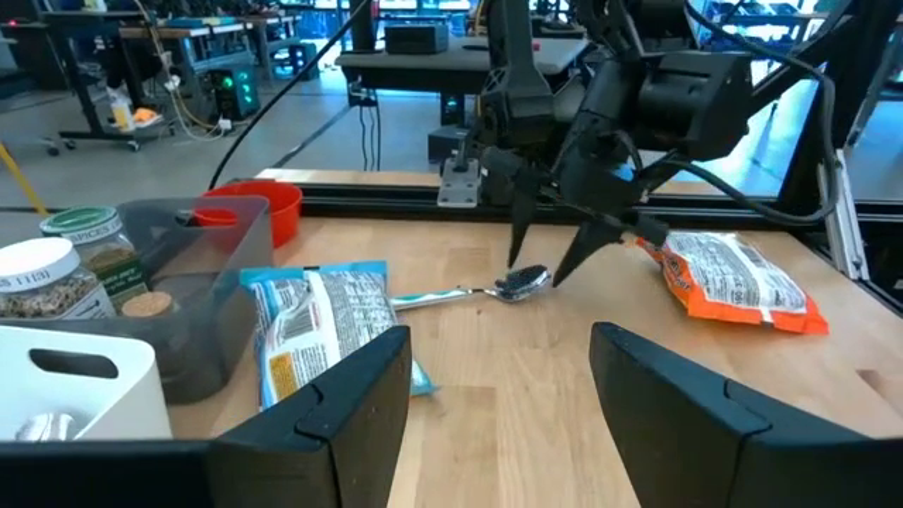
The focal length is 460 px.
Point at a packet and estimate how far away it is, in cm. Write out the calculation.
Location: (325, 309)
Endpoints: (256, 339), (395, 316)
Size in the image = √((395 − 256)² + (339 − 316)²) = 141 px
True size ≈ 10.2 cm
Depth = focal length × true size ÷ size in the image = 460 × 10.2 ÷ 141 = 33.3 cm
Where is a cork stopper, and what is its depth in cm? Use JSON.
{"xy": [151, 304], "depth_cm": 31.7}
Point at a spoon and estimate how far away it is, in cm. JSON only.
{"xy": [525, 281], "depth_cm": 43.1}
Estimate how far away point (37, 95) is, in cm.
413.1
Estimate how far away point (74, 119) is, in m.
3.909
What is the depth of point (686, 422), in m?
0.069
